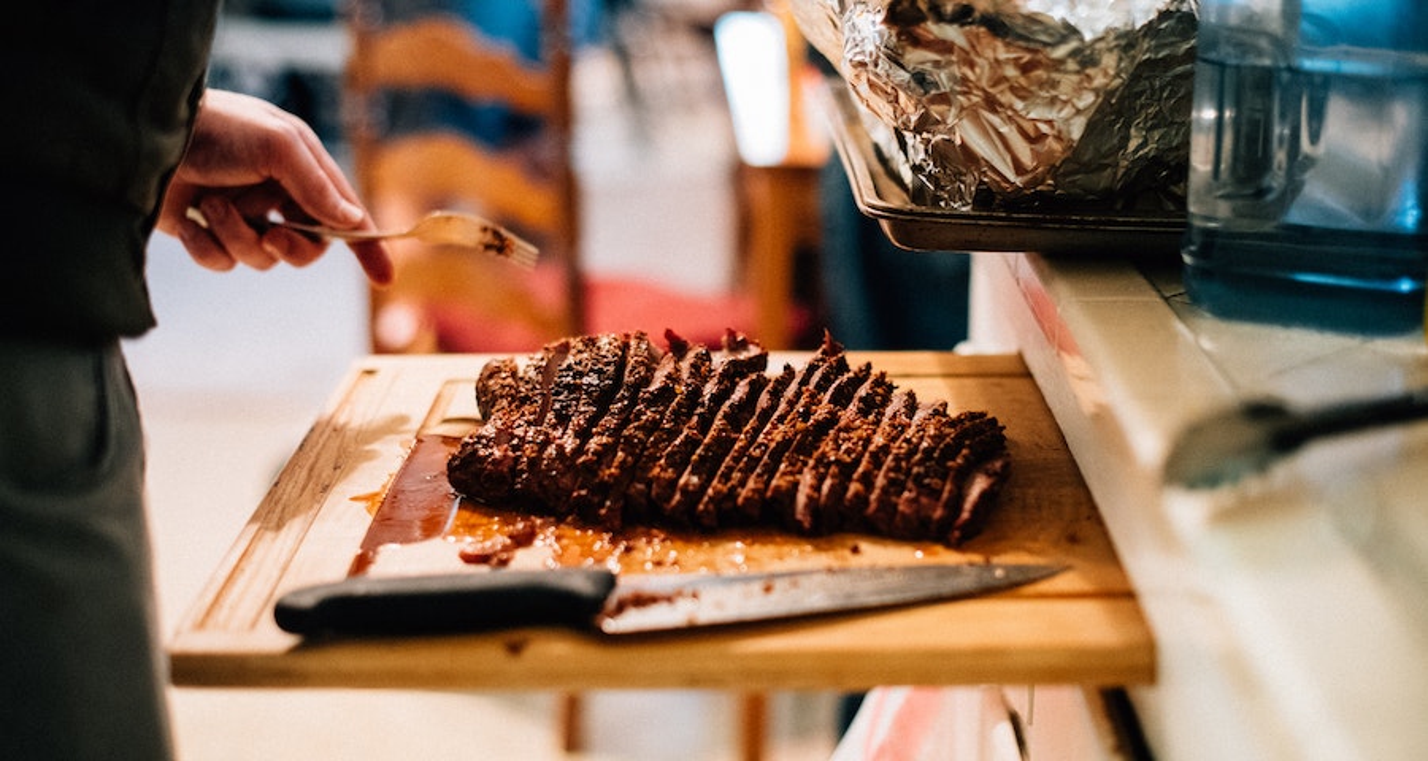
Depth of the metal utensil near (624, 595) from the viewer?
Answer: about 79.2 cm
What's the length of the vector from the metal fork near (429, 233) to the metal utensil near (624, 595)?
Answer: about 32.1 cm
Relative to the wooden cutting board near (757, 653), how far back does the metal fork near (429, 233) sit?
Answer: about 27.8 cm
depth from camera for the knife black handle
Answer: about 76.8 cm
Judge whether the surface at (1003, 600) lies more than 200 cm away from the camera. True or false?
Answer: false
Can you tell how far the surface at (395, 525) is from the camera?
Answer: about 86.8 cm
